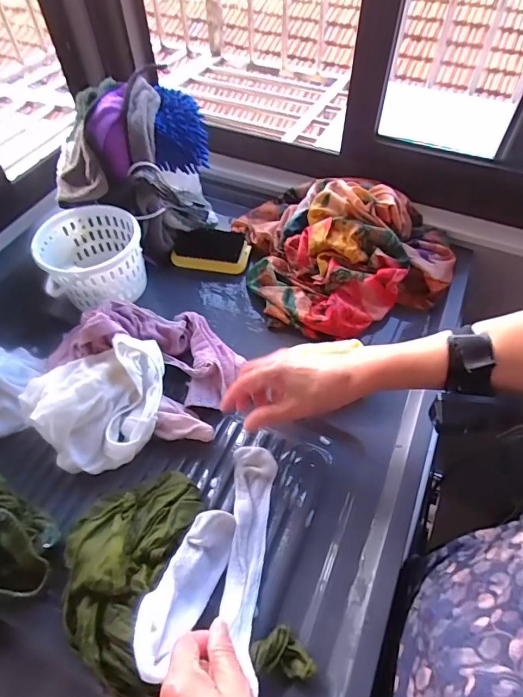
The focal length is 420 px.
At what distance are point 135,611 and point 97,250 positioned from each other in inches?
19.62

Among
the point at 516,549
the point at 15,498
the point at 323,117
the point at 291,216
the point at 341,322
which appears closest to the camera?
the point at 516,549

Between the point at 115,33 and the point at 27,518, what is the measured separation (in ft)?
2.551

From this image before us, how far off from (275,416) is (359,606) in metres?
0.188

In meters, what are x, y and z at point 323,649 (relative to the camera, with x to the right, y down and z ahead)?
(0.055, 0.270, 0.372)

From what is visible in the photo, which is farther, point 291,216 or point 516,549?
point 291,216

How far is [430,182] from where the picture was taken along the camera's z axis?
25.28 inches

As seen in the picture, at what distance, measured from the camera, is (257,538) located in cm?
42.3

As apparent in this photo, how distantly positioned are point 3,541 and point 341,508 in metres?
0.334

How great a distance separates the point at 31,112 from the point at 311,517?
133.6 centimetres

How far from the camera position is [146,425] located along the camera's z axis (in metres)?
0.465

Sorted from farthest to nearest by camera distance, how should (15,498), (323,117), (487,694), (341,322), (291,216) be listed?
(323,117) > (291,216) > (341,322) > (15,498) > (487,694)

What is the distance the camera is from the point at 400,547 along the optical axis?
0.439 m

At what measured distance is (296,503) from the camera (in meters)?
0.446

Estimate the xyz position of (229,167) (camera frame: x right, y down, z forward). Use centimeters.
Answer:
(-5.9, -32.9, 75.5)

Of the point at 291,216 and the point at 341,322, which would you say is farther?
the point at 291,216

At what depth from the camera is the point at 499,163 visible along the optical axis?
0.601 meters

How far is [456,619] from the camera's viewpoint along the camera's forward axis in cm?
29.4

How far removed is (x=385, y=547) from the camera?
43.3 centimetres

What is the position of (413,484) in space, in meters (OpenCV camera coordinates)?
(0.169, 0.151, 0.460)

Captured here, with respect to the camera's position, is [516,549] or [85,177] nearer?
[516,549]

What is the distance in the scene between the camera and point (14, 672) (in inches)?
19.58

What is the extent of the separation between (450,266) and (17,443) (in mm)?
643
